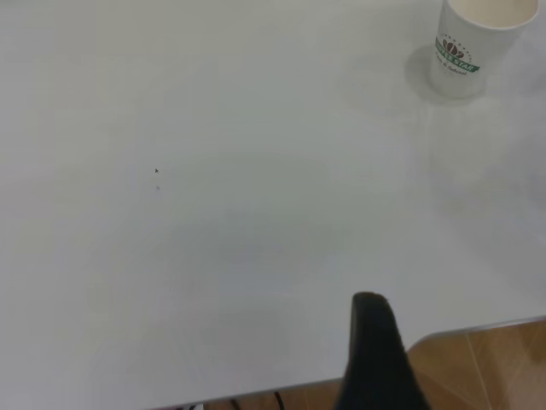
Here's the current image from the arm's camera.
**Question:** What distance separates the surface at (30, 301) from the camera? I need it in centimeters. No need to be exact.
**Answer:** Roughly 48 centimeters

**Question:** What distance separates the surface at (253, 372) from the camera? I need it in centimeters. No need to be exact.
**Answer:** Roughly 45 centimeters

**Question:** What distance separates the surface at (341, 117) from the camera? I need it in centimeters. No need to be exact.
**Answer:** Roughly 57 centimeters

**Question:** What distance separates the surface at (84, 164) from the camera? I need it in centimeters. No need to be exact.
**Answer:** Roughly 55 centimeters

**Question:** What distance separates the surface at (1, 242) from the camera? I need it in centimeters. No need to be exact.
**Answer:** Roughly 51 centimeters

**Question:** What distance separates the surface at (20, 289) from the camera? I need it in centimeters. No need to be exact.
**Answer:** Roughly 49 centimeters

